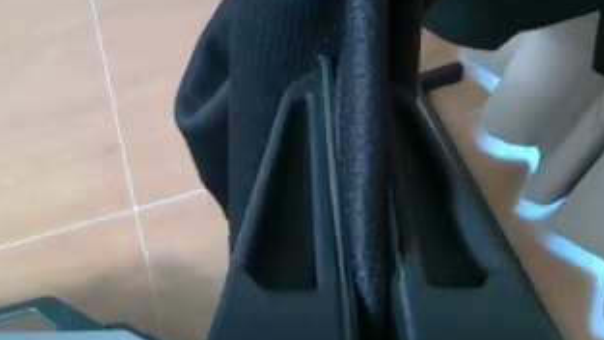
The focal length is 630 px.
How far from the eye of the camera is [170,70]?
53.44 inches

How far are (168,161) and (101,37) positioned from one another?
0.366 metres

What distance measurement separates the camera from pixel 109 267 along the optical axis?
1158mm

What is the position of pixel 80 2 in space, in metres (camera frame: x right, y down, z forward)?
(-0.522, -0.395, 1.444)

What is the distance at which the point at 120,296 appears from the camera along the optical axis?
113.5 cm

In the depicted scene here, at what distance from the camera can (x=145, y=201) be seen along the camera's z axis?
1.219m

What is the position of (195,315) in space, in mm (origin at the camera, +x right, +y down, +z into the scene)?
(-186, 256, 1126)

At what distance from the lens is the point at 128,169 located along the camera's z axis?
1248 mm

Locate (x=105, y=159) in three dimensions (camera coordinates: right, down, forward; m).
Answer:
(-0.394, -0.023, 1.258)

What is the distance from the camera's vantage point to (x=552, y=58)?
0.948 m

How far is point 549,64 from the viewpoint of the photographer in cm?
96.2

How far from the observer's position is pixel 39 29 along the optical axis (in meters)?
1.403

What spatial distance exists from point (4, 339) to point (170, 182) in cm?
44.1

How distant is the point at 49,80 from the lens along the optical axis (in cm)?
134.2
